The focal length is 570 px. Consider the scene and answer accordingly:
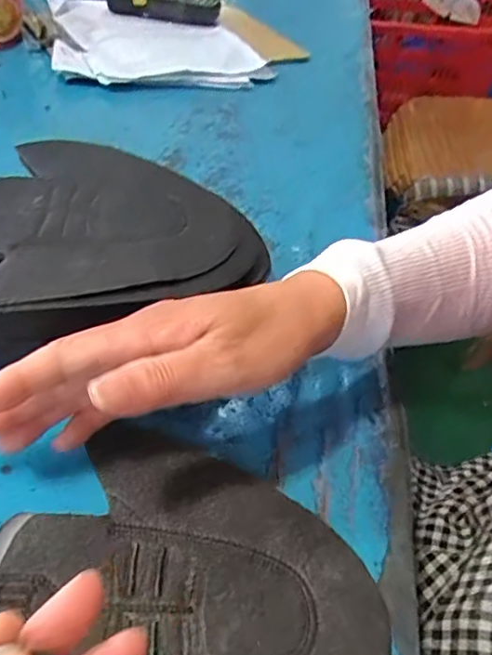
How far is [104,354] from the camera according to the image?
0.234 meters

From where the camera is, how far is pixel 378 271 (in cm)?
29.1

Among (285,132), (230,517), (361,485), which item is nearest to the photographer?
(230,517)

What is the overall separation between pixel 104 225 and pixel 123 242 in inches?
0.81

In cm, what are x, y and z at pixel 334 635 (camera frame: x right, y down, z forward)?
(3.7, 13.3, 22.7)

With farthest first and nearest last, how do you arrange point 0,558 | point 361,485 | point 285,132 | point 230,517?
1. point 285,132
2. point 361,485
3. point 230,517
4. point 0,558

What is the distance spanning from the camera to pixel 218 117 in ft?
2.023

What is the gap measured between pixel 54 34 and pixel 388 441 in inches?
24.90

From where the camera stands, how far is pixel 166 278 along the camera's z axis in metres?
0.301

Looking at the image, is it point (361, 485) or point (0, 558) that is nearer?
point (0, 558)

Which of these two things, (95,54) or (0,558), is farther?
(95,54)

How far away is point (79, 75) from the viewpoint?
25.10 inches

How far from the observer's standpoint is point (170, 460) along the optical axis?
0.929ft

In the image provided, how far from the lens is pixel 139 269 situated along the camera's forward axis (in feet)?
0.986

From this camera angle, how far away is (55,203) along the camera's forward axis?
343 millimetres

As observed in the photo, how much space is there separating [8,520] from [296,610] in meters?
0.138

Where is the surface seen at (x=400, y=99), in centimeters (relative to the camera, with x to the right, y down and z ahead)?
(32.2, -47.5, 141.5)

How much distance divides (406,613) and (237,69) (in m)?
0.614

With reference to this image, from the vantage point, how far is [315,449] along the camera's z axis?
0.309 metres

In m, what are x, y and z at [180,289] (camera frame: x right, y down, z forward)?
(-0.036, -0.017, 0.302)

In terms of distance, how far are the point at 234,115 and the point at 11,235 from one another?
1.216ft

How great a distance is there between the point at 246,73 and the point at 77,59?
184 mm
